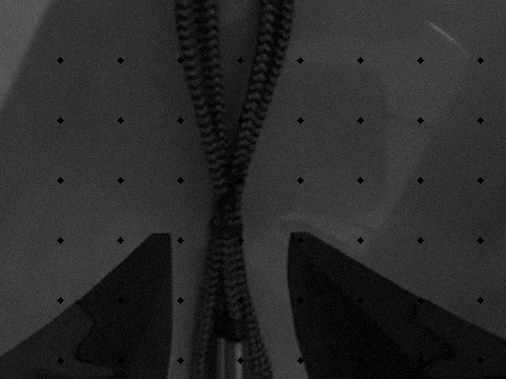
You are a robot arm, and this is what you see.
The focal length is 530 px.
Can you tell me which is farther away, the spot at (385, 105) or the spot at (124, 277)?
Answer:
spot at (385, 105)
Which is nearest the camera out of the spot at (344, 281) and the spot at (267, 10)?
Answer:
spot at (344, 281)
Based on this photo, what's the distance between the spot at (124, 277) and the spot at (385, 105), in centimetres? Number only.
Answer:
9.9
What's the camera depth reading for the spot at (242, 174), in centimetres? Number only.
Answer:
14.2
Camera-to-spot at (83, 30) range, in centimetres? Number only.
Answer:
13.7
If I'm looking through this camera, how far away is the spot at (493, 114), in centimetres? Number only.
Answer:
15.9
